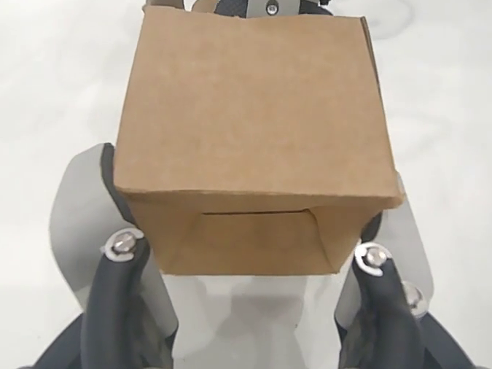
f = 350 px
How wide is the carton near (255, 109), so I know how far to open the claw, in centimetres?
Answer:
7.7
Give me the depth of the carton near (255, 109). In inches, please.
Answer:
4.0
